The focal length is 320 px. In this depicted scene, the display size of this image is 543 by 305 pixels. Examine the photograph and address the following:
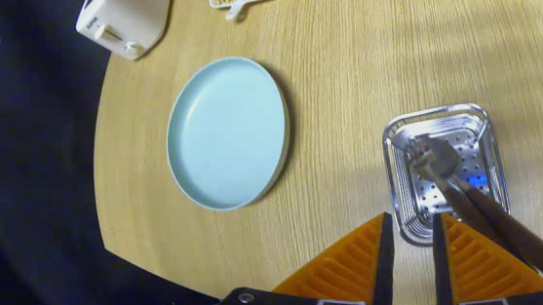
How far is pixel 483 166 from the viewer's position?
0.24 m

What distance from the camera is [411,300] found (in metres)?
0.28

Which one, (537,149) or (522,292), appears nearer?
(522,292)

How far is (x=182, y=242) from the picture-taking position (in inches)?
18.87

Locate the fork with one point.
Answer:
[507,229]

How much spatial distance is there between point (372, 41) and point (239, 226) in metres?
0.31

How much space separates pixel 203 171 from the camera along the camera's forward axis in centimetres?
44.3

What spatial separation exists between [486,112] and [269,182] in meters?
0.25

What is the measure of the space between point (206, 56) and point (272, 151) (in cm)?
23.5

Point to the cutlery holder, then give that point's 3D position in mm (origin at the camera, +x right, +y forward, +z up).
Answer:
(484, 152), at (188, 241, -7)

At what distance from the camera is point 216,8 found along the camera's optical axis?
0.51 m

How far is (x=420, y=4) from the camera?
0.30m

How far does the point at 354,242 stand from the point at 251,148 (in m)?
0.29

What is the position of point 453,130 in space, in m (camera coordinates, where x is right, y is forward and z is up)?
(0.163, 0.254, 0.020)

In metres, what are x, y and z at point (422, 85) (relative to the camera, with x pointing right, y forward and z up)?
(0.152, 0.290, 0.077)

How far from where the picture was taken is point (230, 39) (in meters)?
0.47

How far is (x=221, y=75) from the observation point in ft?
1.43

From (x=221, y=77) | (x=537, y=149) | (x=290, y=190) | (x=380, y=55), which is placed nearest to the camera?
(x=537, y=149)

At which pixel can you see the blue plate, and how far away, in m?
(228, 133), 0.426 m
